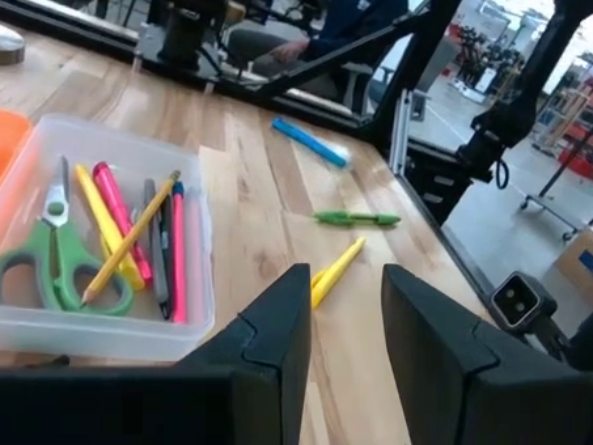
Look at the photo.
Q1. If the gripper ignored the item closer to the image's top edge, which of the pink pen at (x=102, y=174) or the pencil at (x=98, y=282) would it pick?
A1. the pencil

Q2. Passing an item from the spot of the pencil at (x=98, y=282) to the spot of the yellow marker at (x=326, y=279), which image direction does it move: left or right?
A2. right

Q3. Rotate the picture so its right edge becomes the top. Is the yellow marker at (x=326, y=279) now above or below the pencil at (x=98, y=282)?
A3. above

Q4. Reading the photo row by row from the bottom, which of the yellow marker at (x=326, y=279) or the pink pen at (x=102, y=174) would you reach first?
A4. the yellow marker

